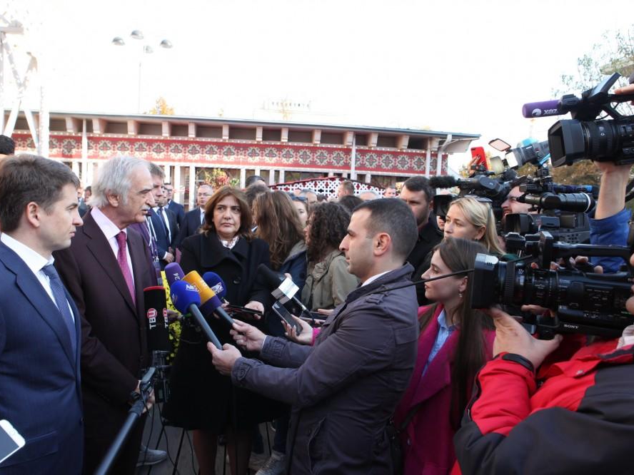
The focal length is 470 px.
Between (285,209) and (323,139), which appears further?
(323,139)

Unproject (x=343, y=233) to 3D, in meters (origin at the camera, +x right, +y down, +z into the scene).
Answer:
(0.22, -0.03, 3.84)

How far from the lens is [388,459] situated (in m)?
2.06

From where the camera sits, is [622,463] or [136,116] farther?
[136,116]

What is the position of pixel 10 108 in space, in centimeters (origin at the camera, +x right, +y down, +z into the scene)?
(-1026, -434, 1549)

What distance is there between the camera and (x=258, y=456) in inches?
160

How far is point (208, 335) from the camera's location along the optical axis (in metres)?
2.22

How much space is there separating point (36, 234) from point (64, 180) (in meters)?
0.27

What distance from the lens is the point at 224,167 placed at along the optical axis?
17.6 meters

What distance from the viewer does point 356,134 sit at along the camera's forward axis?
60.2 feet

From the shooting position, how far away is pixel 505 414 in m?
1.33

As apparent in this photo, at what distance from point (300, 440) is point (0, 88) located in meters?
16.4

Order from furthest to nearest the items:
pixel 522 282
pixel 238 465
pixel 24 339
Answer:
pixel 238 465 > pixel 24 339 > pixel 522 282

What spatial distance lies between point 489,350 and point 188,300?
1494mm

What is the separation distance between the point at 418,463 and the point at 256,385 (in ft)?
2.80

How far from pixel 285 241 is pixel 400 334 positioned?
245cm

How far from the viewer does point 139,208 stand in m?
2.77

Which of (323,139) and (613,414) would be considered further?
(323,139)

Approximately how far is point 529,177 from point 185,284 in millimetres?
2648

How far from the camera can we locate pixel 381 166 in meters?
18.0

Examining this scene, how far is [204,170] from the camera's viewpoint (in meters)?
17.6

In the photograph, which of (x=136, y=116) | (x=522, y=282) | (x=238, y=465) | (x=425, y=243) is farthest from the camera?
(x=136, y=116)

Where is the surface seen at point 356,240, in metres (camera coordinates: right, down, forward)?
(0.19, 0.02, 2.29)
